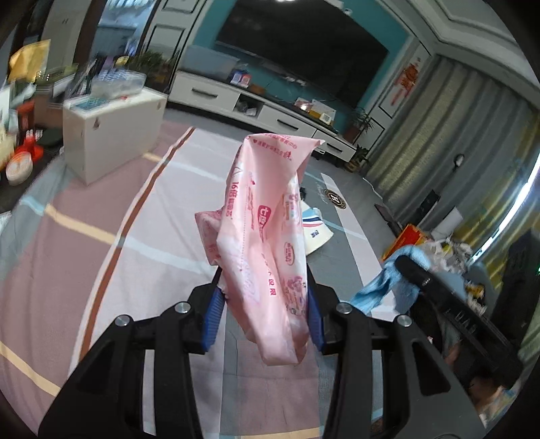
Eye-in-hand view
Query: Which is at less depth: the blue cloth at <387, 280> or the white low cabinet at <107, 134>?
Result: the blue cloth
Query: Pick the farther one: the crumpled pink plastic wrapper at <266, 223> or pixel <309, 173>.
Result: pixel <309, 173>
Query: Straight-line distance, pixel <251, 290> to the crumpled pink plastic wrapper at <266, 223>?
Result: 35 millimetres
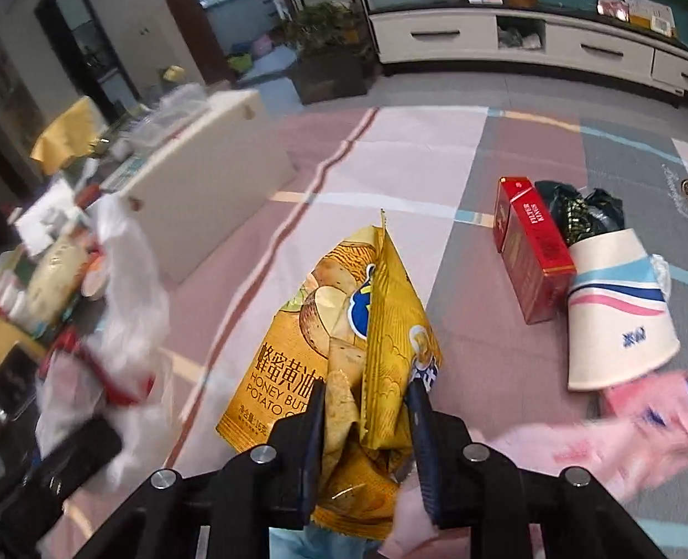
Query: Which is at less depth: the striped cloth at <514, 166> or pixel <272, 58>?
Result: the striped cloth at <514, 166>
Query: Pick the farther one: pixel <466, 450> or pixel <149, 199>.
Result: pixel <149, 199>
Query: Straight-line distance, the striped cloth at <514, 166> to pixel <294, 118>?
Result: 348 millimetres
